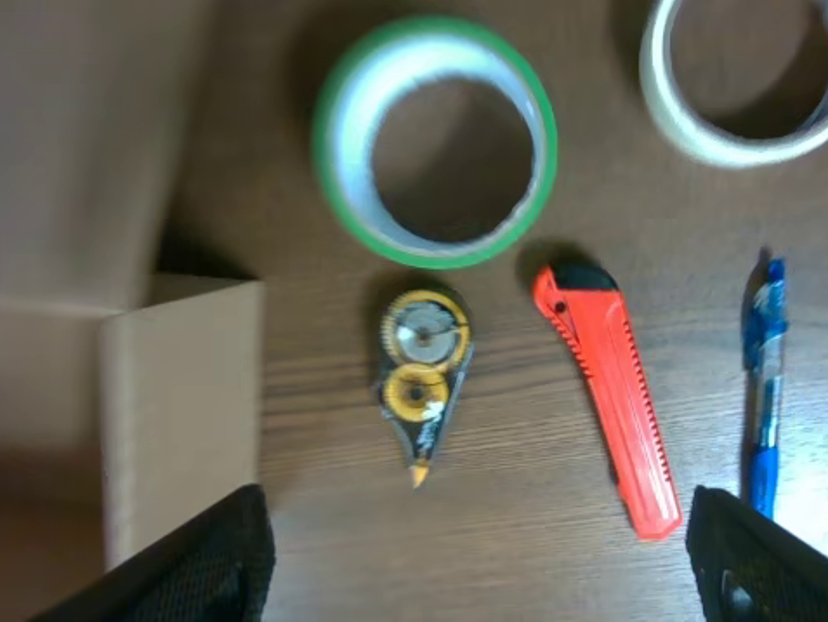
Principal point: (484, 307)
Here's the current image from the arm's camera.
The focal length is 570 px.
Query: Using the camera axes x forward, y right, z down, what are the x, y, z coordinates of the red box cutter in inches?
Result: 9.8, 1.7, -0.1
